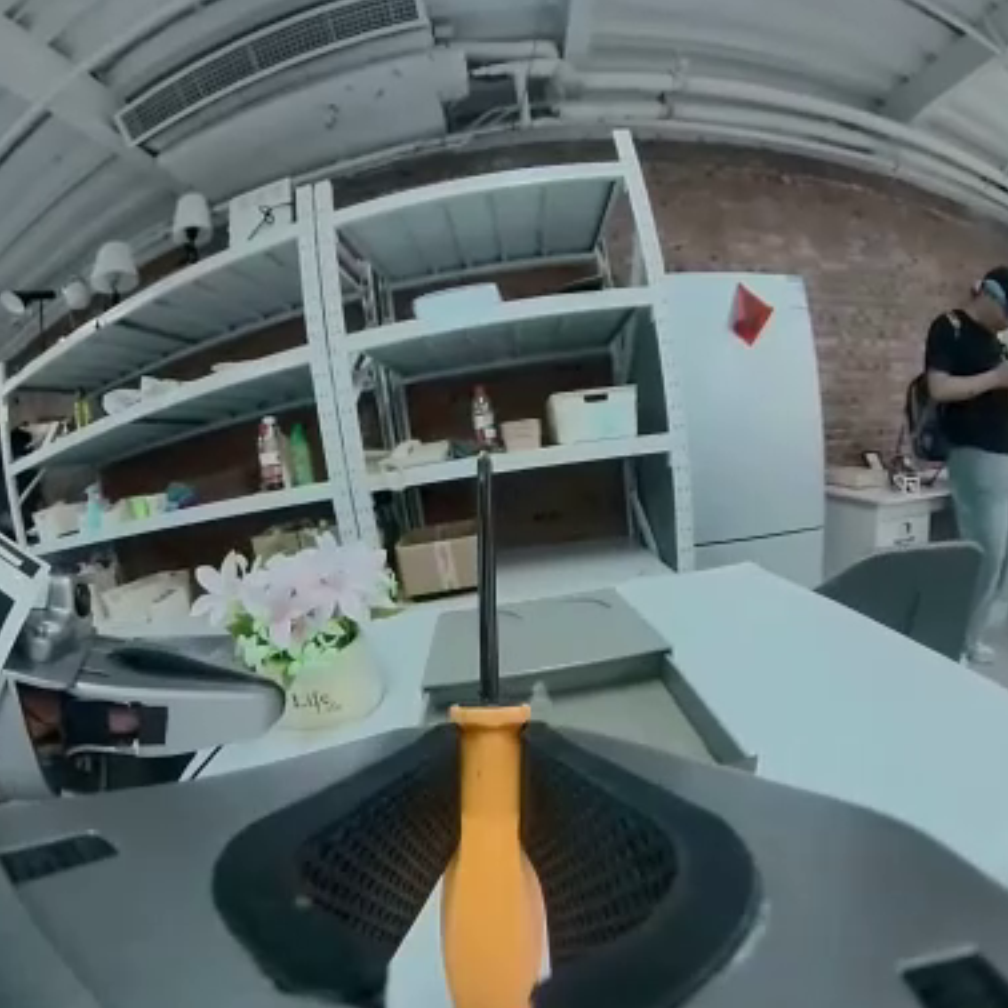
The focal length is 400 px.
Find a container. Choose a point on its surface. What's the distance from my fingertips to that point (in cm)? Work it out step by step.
Where the fingertips would meet: at (465, 720), depth: about 10.7 cm
Container: at (585, 414), depth: about 109.2 cm
Forward = object depth - fingertip depth = 109.2 - 10.7 = 98.5 cm
Right of the fingertips: about 27.1 cm
Down from the fingertips: about -37.8 cm
Total distance = sqrt(forward^2 + right^2 + down^2) = sqrt(98.5^2 + 27.1^2 + (-37.8)^2) = 108.9 cm
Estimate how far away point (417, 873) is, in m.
0.08
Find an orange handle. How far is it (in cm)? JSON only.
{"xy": [492, 894], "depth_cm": 9.3}
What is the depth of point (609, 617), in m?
0.44
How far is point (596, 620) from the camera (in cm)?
44.0
